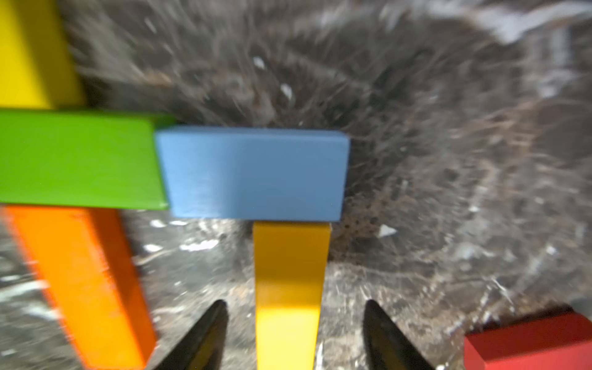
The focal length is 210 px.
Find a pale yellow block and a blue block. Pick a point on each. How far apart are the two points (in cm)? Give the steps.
Pale yellow block: pixel (290, 244), depth ≈ 8.0 cm
Blue block: pixel (247, 174), depth ≈ 6.9 cm
Offset in the image plane ≈ 2.9 cm
Depth offset = 8.0 - 6.9 = 1.1 cm
Distance = √(offset in the image plane² + depth offset²) = √(2.9² + 1.1²) = 3.1 cm
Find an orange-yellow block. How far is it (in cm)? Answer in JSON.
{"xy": [72, 243], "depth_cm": 7.9}
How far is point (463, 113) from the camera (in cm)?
7.7
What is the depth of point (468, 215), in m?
0.093
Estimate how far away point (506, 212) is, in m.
0.093
